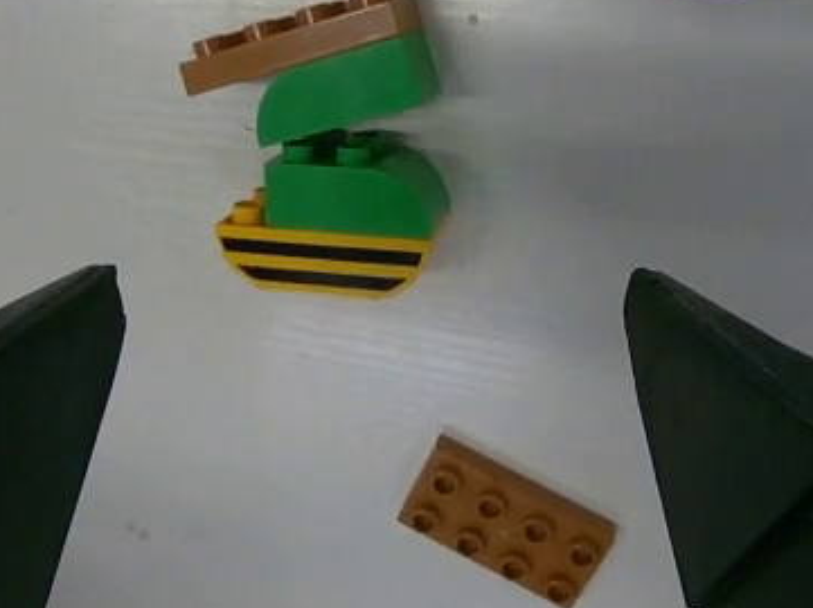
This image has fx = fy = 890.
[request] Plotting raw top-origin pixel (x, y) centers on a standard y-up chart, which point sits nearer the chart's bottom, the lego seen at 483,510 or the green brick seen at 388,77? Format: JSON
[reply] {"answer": "the green brick"}
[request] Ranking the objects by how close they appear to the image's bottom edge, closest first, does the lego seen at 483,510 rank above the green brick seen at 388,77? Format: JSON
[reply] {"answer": "yes"}
